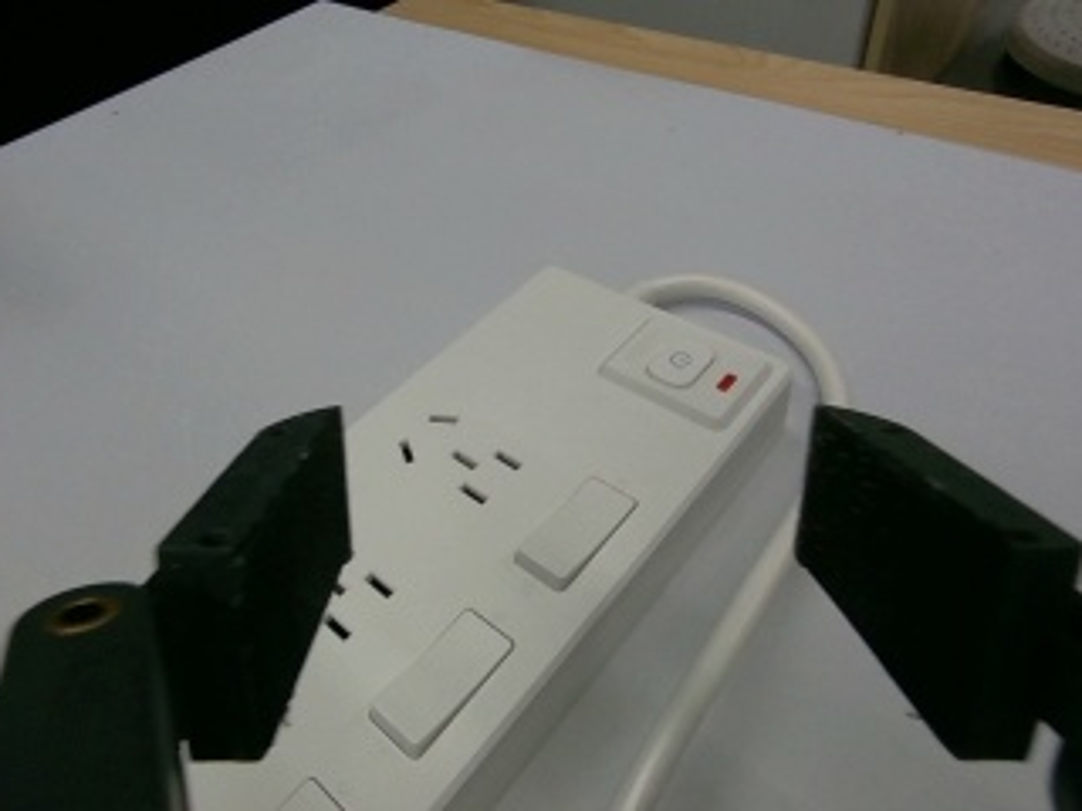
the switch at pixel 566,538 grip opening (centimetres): 1.3
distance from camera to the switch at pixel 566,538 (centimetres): 16.3
